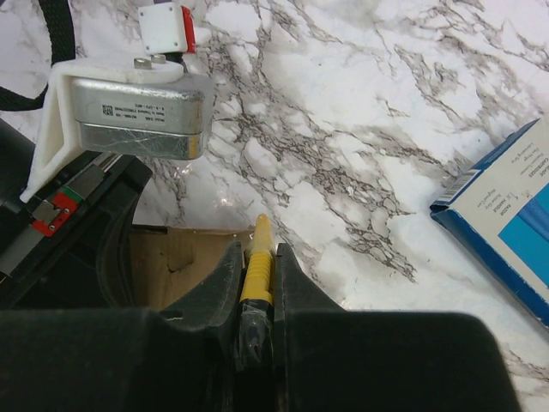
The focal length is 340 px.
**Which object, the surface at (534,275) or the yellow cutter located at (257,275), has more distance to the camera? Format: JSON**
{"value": "surface at (534,275)"}

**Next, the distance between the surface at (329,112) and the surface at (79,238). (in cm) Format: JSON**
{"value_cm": 23.4}

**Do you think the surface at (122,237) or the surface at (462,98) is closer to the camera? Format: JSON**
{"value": "surface at (122,237)"}

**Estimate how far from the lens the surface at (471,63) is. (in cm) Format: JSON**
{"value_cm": 32.0}

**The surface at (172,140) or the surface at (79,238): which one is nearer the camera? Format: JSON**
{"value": "surface at (172,140)"}

